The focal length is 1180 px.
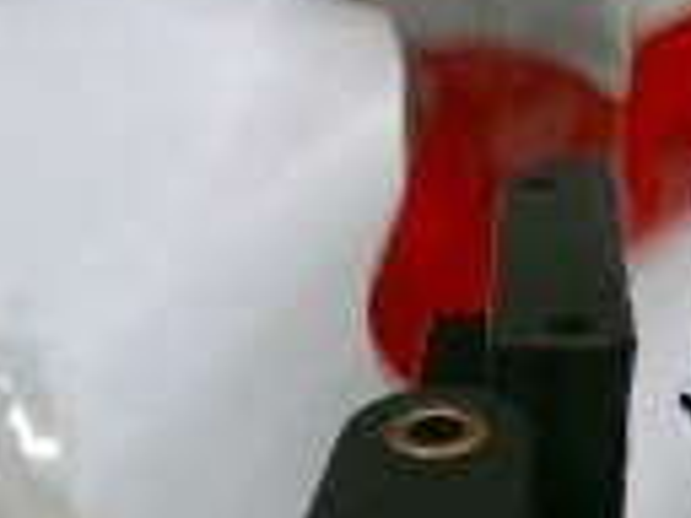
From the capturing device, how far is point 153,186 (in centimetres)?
31.4

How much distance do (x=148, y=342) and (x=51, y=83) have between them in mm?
103

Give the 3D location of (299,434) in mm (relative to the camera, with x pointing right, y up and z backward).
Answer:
(-9, -38, -257)

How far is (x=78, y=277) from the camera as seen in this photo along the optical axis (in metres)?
0.291

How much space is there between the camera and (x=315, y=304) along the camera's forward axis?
283 mm

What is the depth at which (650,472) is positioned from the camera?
0.247 meters

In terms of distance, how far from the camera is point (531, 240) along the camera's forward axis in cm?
9.6

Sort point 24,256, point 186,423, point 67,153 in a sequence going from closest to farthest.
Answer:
point 186,423, point 24,256, point 67,153

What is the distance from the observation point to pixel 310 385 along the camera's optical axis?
0.266 meters

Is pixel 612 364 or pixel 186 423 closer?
pixel 612 364

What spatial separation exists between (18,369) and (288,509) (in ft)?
0.229

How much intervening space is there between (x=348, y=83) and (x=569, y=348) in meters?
0.271

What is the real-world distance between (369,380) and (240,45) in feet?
0.437

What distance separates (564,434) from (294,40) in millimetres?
291

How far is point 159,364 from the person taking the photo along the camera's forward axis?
0.891 feet

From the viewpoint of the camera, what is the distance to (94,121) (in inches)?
13.11

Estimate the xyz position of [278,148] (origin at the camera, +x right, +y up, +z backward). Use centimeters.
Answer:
(-1.7, 2.9, -32.5)

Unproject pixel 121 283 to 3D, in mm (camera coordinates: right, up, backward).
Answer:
(-51, -6, -290)

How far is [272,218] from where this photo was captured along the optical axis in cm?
30.4

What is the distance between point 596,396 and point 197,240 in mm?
226

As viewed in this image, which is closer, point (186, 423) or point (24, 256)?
point (186, 423)

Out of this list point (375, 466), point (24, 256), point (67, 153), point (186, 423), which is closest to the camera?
point (375, 466)
